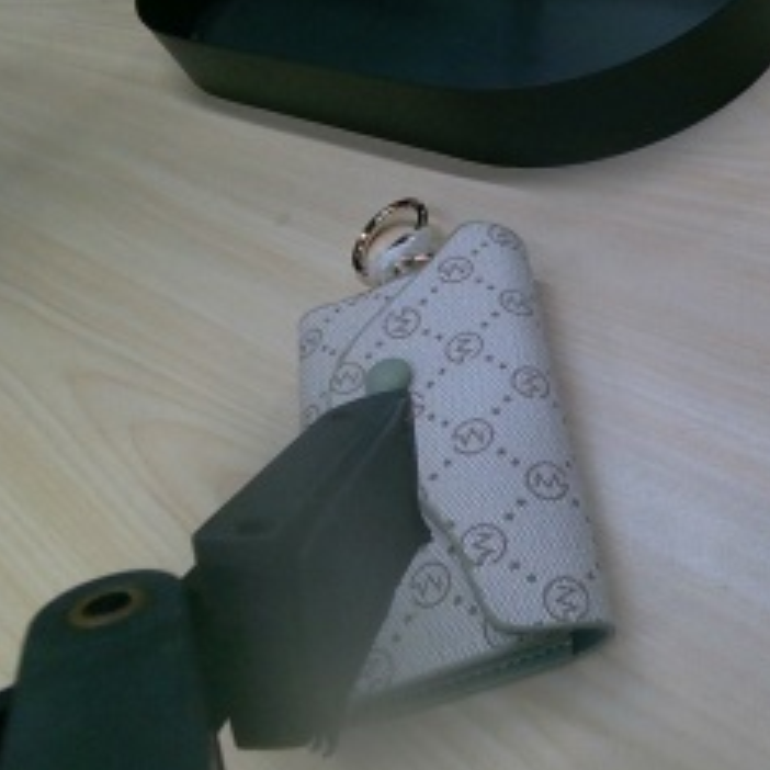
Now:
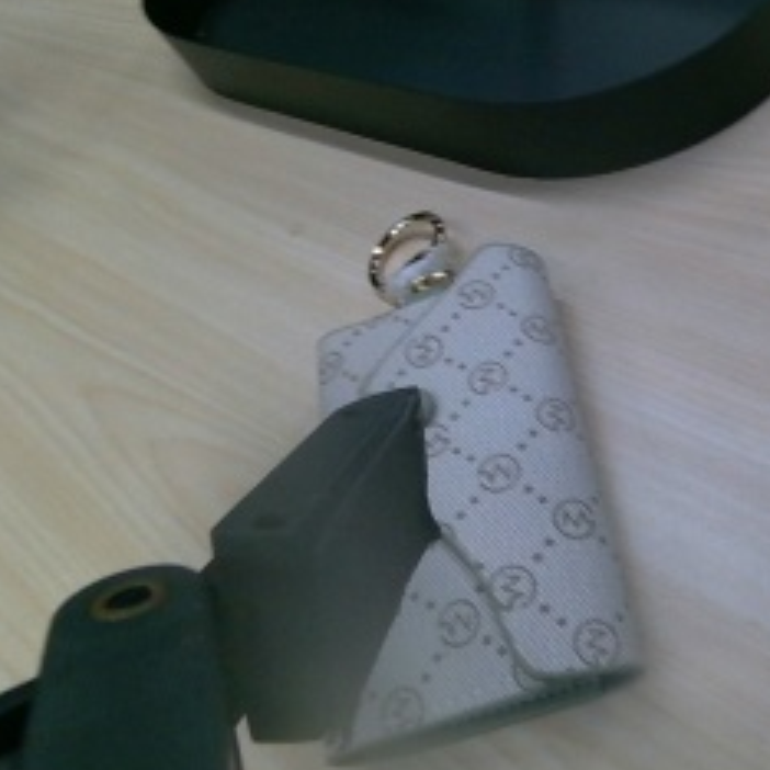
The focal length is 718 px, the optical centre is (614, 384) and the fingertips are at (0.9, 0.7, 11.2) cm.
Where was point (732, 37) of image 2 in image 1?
[710, 27]
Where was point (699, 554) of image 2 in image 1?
[673, 521]
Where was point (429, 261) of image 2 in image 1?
[411, 244]
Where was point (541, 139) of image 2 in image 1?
[522, 126]
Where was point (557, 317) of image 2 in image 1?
[535, 294]
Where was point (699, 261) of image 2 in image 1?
[676, 242]
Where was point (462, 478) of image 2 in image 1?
[436, 442]
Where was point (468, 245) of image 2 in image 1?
[450, 228]
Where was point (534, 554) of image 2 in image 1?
[506, 514]
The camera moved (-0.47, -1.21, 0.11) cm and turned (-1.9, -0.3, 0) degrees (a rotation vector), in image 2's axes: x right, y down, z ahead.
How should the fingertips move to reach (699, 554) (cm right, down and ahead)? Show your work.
Match in image 1: (673, 521)
Lens distortion: small
Without the rotation = (673, 521) rotated by (1.9, 0.3, 0) degrees = (676, 497)
Parallax in y = 497 - 554 = -57 px
Pixels from centre = 497 - 384 = 113 px
Depth = (focal length · move down - pixels from centre · move ahead) / parallax = (718 · (-1.21) - 113 · 0.11) / (-57) = (-868.78 - 12.43) / (-57) = -881.21 / (-57) = 15.5 cm
Right of the camera = (x - centre x) · depth / focal length = (699 - 614) · 15.5 / 718 = 1.8 cm
Down from the camera = (y - centre y) · depth / focal length = (554 - 384) · 15.5 / 718 = 3.7 cm
Offset = (right, down, depth) - fingertips = (1.8, 3.7, 15.5) - (0.9, 0.7, 11.2) = (0.9, 3.0, 4.3) cm
Between the fingers? no
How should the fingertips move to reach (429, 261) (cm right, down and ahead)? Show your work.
Match in image 1: (411, 244)
Lens distortion: small
Without the rotation = (411, 244) rotated by (1.9, 0.3, 0) degrees = (414, 219)
Parallax in y = 219 - 261 = -42 px
Pixels from centre = 219 - 384 = -165 px
Depth = (focal length · move down - pixels from centre · move ahead) / parallax = (718 · (-1.21) - (-165) · 0.11) / (-42) = (-868.78 - (-18.15)) / (-42) = -850.63 / (-42) = 20.3 cm
Right of the camera = (x - centre x) · depth / focal length = (429 - 614) · 20.3 / 718 = -5.2 cm
Down from the camera = (y - centre y) · depth / focal length = (261 - 384) · 20.3 / 718 = -3.5 cm
Offset = (right, down, depth) - fingertips = (-5.2, -3.5, 20.3) - (0.9, 0.7, 11.2) = (-6.1, -4.2, 9.1) cm
Between the fingers? no
